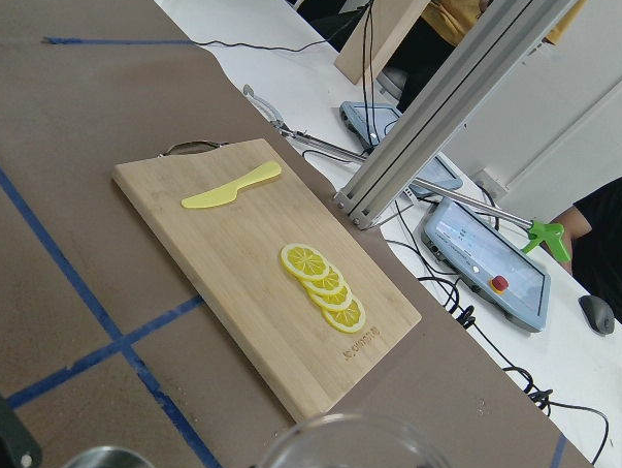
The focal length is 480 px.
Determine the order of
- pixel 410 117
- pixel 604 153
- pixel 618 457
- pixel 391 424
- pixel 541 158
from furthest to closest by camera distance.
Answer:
pixel 541 158 > pixel 604 153 > pixel 618 457 > pixel 410 117 > pixel 391 424

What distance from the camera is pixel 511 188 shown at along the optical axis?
2.433m

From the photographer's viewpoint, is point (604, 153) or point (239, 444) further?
point (604, 153)

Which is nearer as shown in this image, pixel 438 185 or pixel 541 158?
pixel 438 185

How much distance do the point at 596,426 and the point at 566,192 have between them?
1.696m

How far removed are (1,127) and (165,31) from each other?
0.367m

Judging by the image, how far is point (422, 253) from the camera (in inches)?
36.31

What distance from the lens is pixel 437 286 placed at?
861 millimetres

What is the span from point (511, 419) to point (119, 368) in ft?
1.529

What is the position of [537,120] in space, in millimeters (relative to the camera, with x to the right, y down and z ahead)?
(1072, -537, 2264)

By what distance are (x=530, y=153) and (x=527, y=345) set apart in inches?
66.09

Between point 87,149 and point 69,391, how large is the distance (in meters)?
0.273

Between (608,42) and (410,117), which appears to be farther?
(608,42)

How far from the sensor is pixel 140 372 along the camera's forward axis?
391 millimetres

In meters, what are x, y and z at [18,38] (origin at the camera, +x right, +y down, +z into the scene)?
(-0.358, -0.238, 0.573)

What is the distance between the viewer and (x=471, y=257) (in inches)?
37.62

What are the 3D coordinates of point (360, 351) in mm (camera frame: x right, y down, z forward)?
(53, 125, 509)

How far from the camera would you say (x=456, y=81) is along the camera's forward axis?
0.540 m

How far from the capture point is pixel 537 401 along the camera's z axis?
27.03 inches

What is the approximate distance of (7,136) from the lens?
474 mm

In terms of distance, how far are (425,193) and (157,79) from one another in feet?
1.987

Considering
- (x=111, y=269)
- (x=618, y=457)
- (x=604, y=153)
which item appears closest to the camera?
(x=111, y=269)

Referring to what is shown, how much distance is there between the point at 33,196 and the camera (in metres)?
0.445
